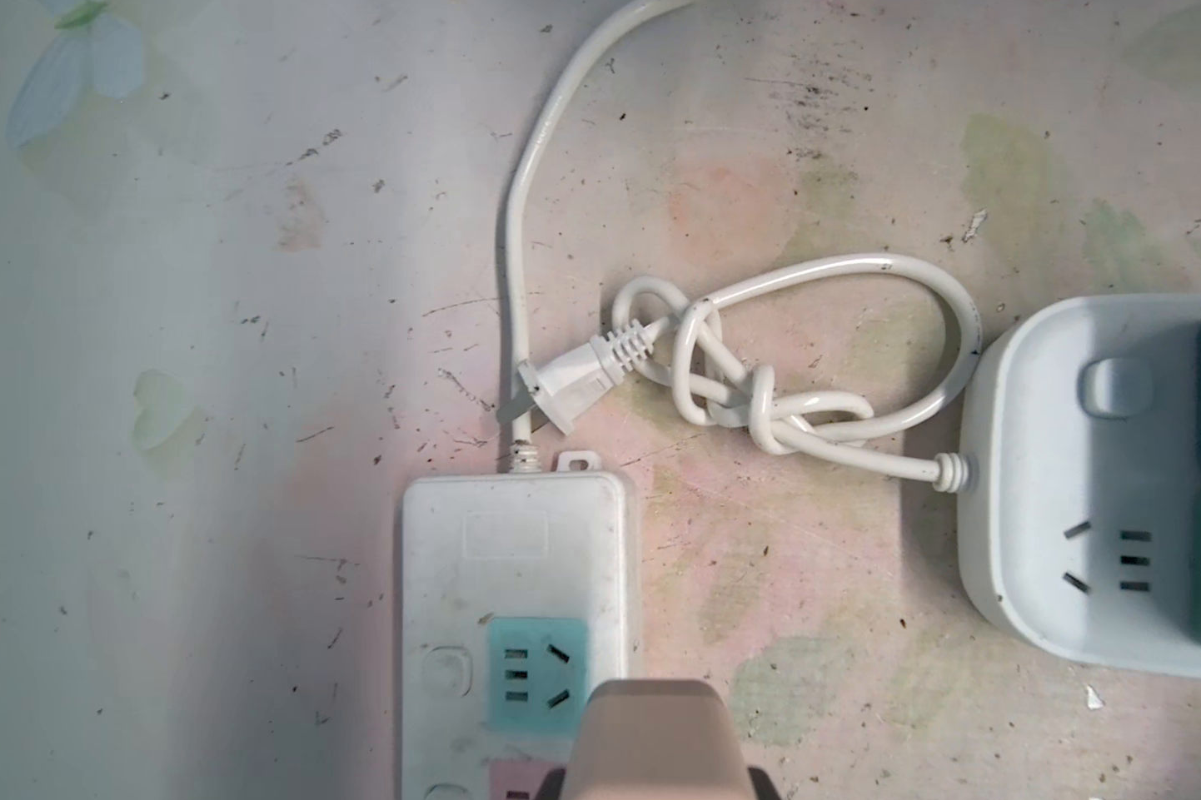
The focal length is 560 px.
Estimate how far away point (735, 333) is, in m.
0.206
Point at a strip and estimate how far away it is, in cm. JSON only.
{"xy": [514, 547], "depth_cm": 18.3}
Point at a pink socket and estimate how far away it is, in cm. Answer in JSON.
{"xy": [510, 797], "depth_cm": 17.8}
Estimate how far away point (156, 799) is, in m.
0.237
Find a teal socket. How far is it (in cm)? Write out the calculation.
Pixel: (537, 668)
Opposite edges: (488, 678), (587, 678)
Size in the image = 587 − 488 = 99 px
Real size ≈ 3.3 cm
Distance from the camera = focal length × real size ÷ size in the image = 560 × 3.3 ÷ 99 = 18.7 cm
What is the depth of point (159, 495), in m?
0.244
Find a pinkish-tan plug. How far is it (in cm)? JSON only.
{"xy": [658, 780], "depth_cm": 6.9}
